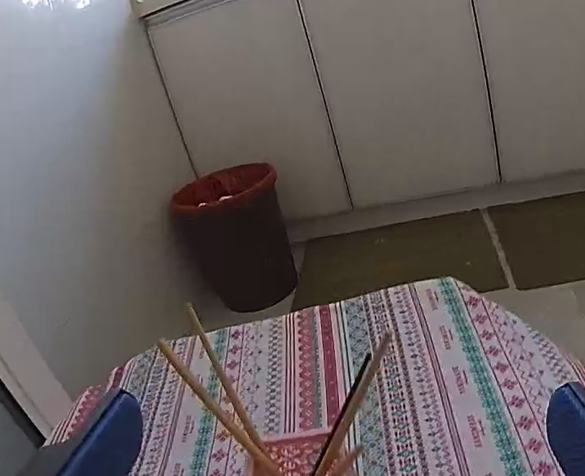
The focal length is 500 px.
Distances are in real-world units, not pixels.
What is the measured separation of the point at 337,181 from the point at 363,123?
0.581 feet

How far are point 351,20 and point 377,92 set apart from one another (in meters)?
0.190

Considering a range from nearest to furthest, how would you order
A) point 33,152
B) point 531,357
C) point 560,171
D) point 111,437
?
1. point 111,437
2. point 531,357
3. point 33,152
4. point 560,171

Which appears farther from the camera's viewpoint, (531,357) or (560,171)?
(560,171)

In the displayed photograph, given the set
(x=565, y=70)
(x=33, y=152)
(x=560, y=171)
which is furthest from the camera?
(x=560, y=171)

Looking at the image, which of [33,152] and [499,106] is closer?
[33,152]

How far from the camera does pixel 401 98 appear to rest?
3.882ft

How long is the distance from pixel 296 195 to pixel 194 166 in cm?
29.3

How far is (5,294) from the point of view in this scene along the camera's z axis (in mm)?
625

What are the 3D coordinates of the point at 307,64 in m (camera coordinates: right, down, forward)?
(0.031, -0.424, 1.181)

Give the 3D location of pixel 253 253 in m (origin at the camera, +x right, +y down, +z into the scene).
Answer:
(-0.090, 0.034, 1.158)

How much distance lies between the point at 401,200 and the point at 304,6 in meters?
0.566

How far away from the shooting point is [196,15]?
116.1cm

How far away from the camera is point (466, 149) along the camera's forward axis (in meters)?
1.217

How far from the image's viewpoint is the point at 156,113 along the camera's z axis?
3.988 feet

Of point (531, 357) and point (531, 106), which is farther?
point (531, 106)

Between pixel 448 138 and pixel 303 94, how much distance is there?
0.380 metres

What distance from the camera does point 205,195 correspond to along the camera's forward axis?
4.194 ft

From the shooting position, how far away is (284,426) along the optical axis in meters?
0.511

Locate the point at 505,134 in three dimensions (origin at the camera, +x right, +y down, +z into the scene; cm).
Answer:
(53.4, -26.7, 117.7)

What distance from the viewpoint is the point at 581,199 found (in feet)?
3.904

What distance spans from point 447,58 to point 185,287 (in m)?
0.837

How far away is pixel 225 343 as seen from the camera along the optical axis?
0.666 meters
